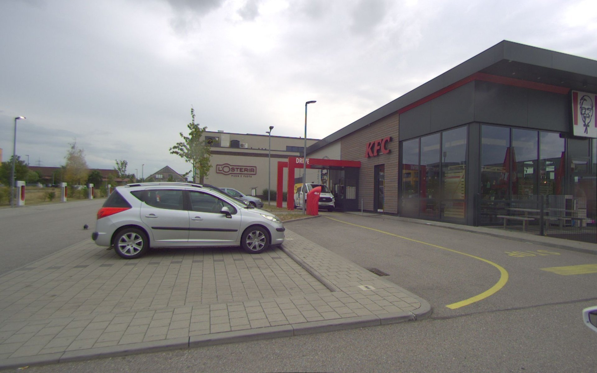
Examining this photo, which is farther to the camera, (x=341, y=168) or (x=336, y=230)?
(x=341, y=168)

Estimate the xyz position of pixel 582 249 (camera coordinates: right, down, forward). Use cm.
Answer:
(707, 147, 769)

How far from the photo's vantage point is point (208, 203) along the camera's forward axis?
6.66m

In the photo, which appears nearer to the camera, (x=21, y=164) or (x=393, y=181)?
(x=393, y=181)

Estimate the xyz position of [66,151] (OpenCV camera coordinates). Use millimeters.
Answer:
(-44776, -6828, 58581)

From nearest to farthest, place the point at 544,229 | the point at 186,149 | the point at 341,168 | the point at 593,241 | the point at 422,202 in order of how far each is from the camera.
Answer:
the point at 593,241 → the point at 544,229 → the point at 186,149 → the point at 341,168 → the point at 422,202

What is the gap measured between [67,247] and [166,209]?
2.75m

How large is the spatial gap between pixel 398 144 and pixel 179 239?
45.6 feet

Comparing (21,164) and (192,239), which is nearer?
(192,239)

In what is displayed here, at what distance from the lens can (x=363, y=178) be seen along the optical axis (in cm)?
2073

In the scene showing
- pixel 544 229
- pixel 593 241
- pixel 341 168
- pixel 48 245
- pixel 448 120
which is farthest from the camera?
pixel 341 168

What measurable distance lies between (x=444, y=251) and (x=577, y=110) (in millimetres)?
12452

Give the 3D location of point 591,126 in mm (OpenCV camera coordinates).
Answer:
(13609, -2800, 14335)

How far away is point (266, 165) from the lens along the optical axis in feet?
145

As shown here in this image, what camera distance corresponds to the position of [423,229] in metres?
11.0

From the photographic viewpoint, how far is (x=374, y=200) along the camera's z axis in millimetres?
19707

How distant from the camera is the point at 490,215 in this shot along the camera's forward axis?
1177cm

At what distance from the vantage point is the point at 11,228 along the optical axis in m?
10.6

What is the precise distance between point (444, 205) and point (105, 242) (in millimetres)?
22789

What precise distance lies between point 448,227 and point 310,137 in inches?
1559

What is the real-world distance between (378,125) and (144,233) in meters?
15.9

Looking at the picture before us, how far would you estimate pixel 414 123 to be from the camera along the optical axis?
51.6ft

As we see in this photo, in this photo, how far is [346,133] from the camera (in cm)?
2341
